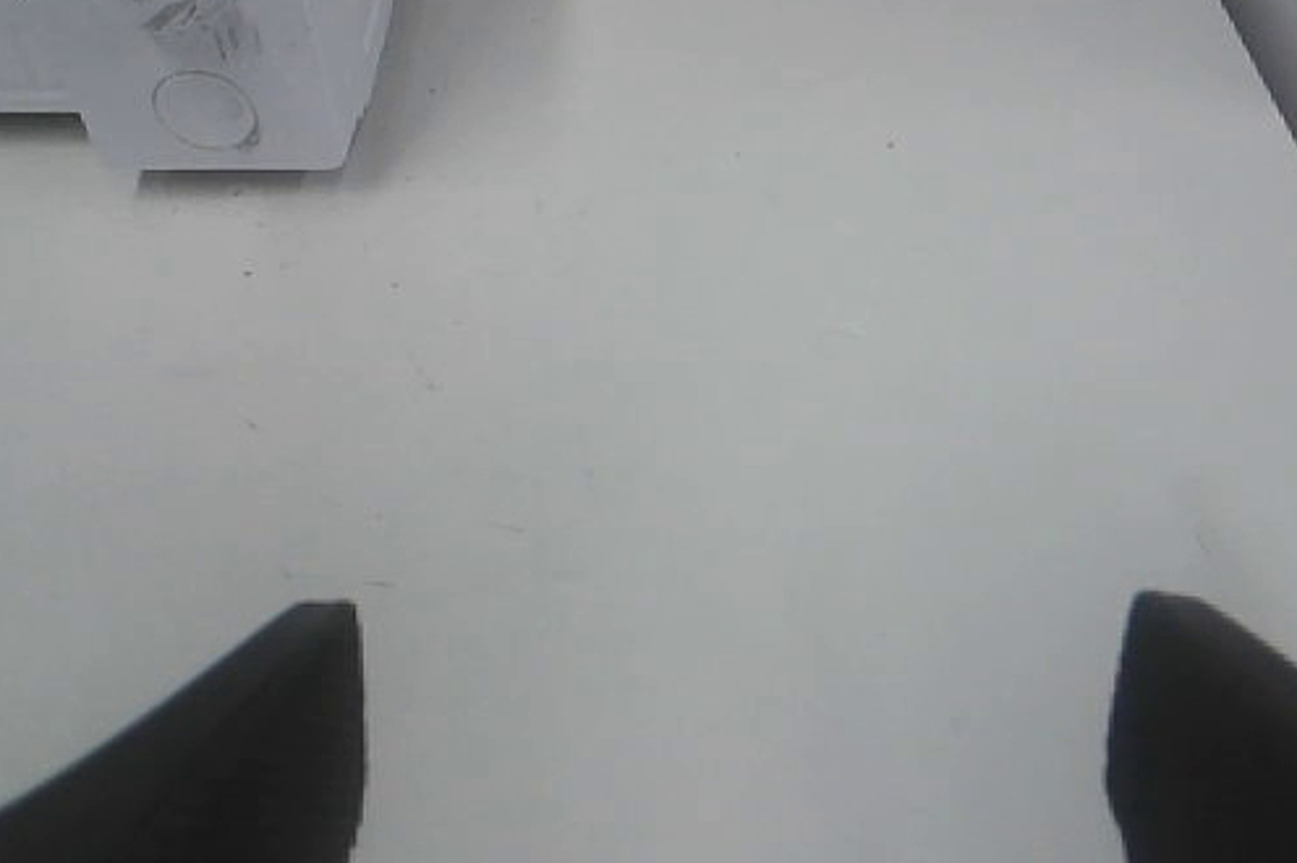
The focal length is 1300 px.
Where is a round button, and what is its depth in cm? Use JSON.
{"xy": [202, 108], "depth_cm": 48.9}
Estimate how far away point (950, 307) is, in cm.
49.7
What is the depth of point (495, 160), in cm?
54.7
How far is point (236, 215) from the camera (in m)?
0.521
